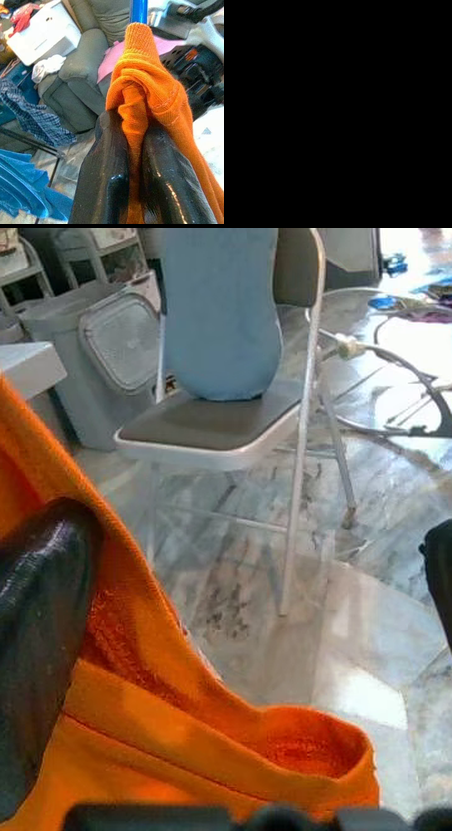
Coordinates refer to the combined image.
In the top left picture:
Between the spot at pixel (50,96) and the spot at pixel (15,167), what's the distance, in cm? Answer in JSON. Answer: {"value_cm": 54.3}
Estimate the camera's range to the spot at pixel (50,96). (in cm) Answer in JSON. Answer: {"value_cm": 119.2}
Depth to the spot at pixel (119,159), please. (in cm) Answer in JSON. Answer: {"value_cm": 6.1}
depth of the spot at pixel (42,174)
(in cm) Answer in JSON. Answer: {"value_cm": 83.0}
